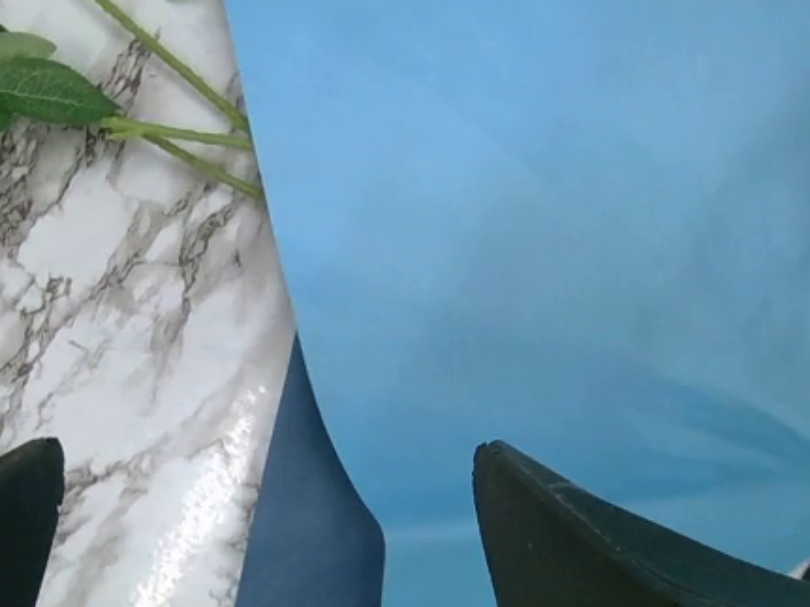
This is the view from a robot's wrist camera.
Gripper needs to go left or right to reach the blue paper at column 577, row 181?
Right

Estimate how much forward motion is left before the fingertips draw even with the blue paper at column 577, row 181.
Approx. 19 centimetres

